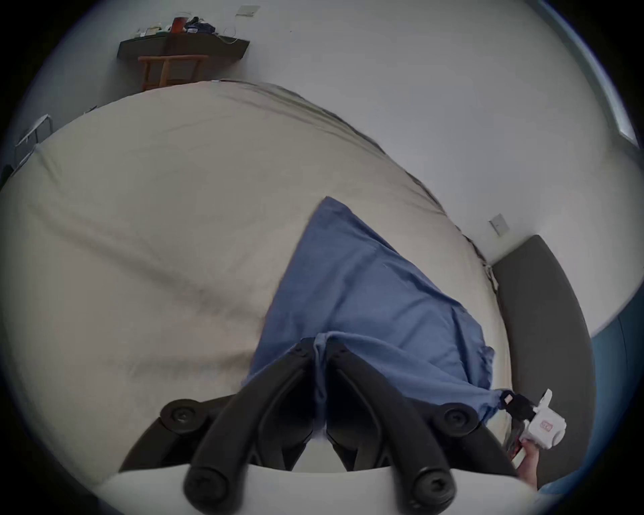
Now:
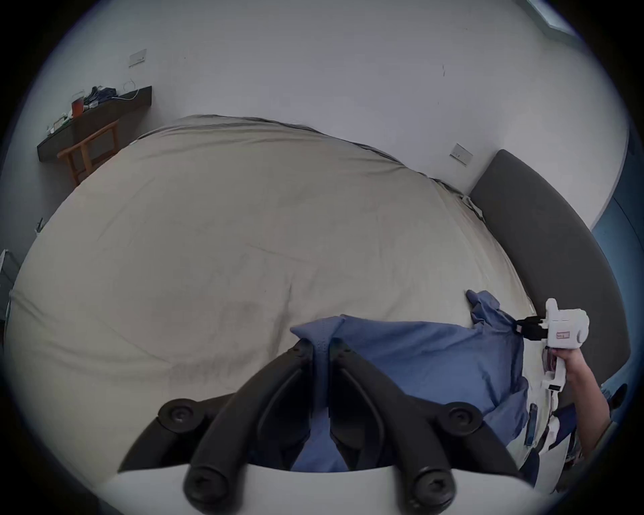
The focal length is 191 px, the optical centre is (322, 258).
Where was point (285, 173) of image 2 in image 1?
[345, 169]
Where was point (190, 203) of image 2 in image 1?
[253, 150]
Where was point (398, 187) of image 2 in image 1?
[436, 229]
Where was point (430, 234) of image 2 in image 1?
[451, 281]
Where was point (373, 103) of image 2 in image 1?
[441, 145]
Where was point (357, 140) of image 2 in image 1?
[413, 174]
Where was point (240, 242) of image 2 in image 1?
[289, 203]
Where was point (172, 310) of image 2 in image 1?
[196, 228]
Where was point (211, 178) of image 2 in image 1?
[280, 140]
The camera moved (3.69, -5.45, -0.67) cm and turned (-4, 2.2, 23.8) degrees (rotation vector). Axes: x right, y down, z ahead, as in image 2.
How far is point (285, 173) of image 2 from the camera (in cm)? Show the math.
In image 1: (345, 169)
Lens distortion: too large to triangulate
Depth ≈ 49.6 cm
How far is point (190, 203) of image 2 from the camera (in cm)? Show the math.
In image 1: (253, 150)
Lens distortion: too large to triangulate
Depth ≈ 33.1 cm
